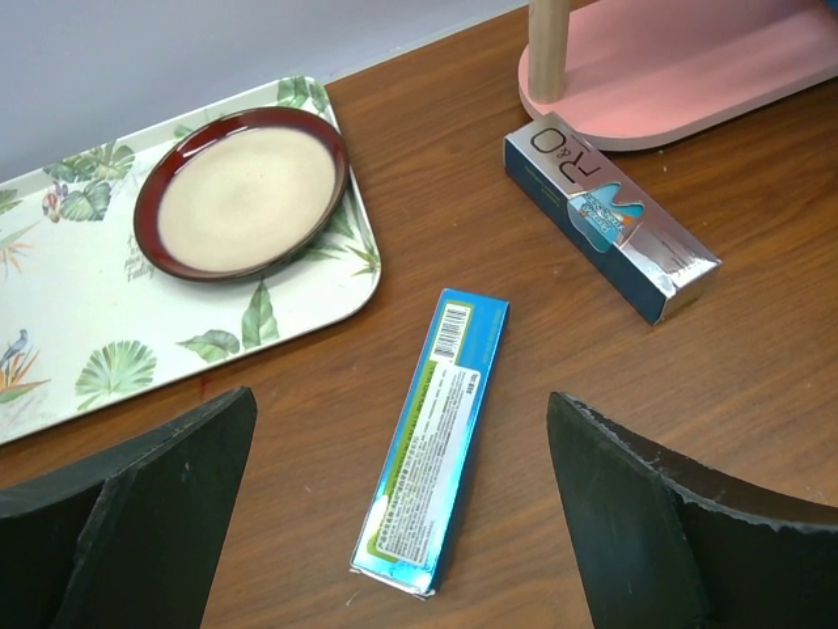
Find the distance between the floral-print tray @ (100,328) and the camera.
44.1 cm.

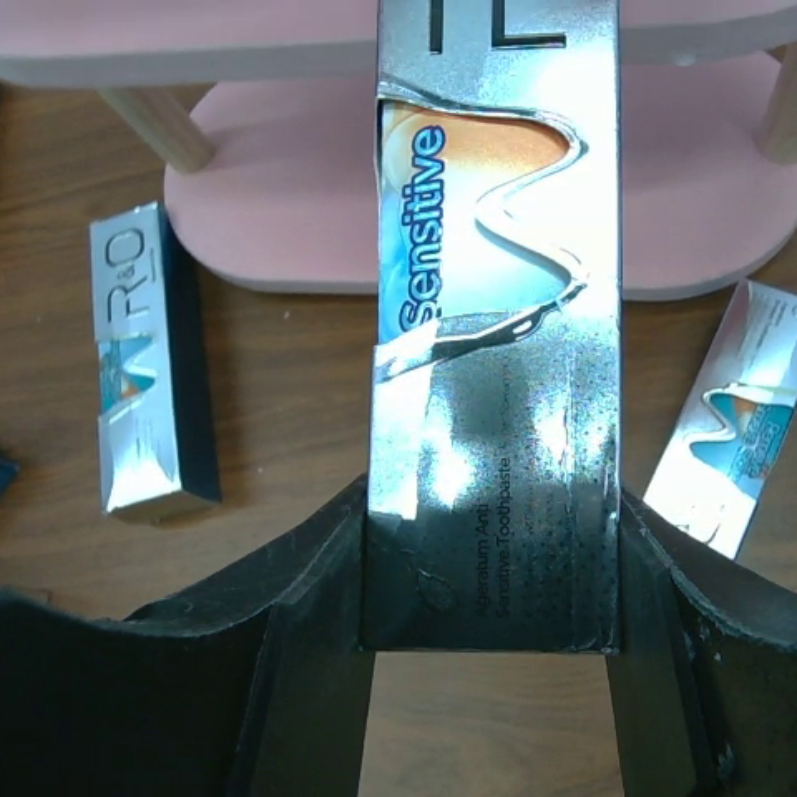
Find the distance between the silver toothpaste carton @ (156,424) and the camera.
34.8 cm.

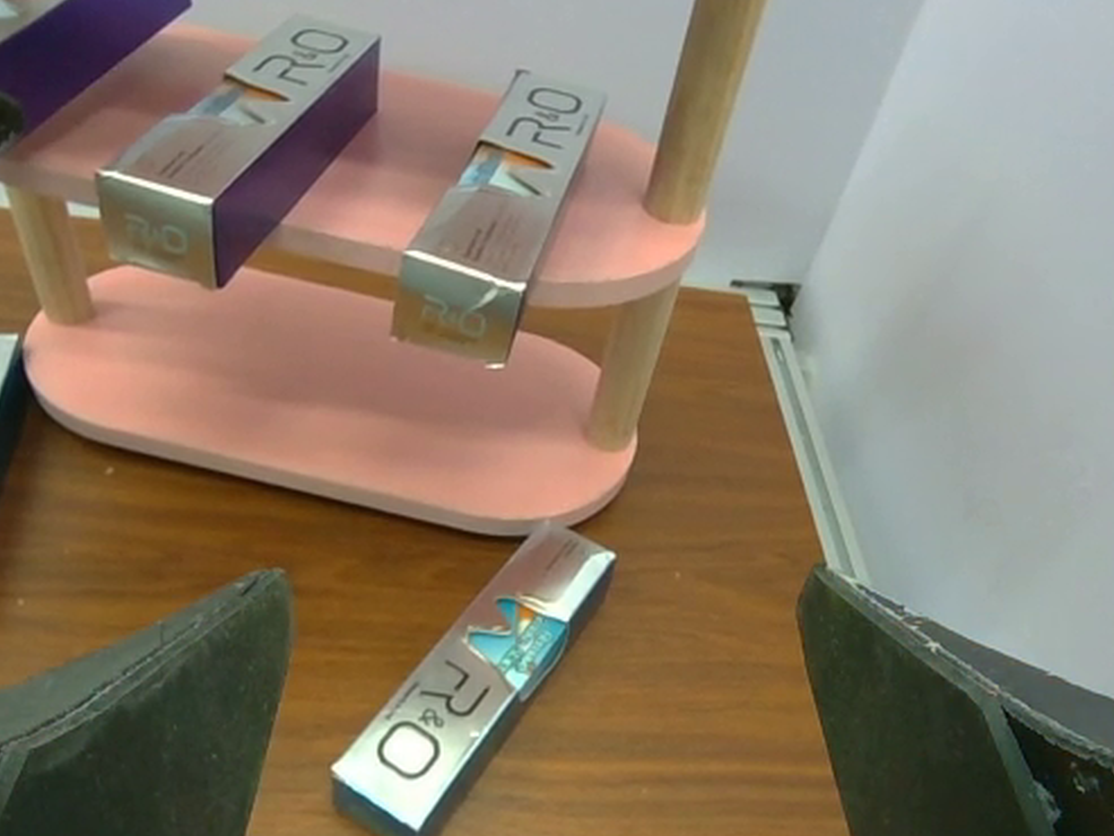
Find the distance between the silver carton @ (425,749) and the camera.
40.1 cm.

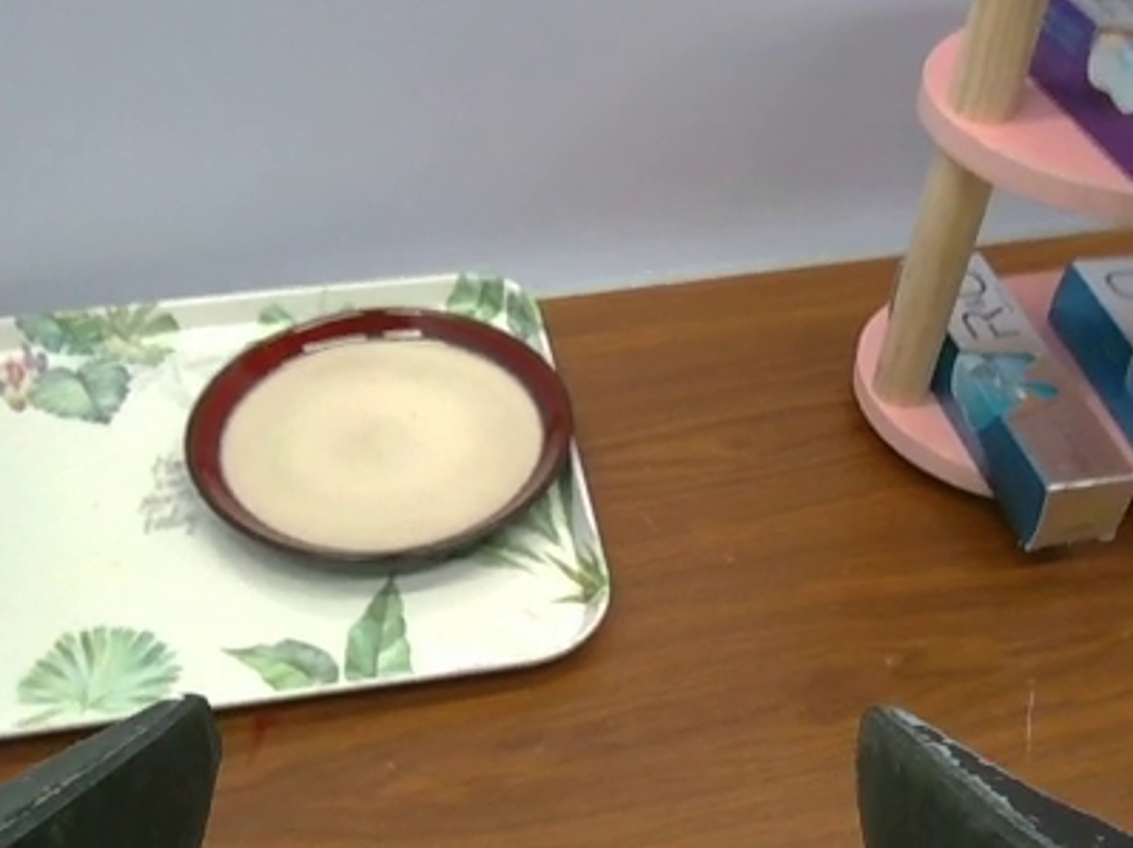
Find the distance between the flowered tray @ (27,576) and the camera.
54.3 cm.

